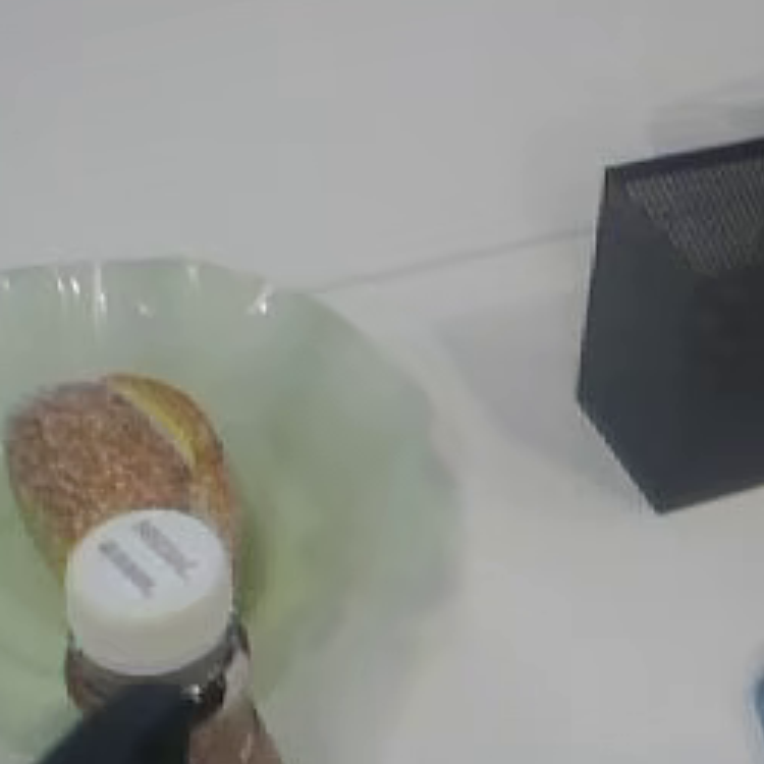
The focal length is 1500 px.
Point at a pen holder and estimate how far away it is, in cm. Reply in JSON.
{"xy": [734, 264], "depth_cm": 52.5}
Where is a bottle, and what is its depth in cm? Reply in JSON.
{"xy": [151, 600], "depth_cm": 29.2}
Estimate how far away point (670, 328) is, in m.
0.500
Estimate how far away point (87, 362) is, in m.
0.547
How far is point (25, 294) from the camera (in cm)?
54.3
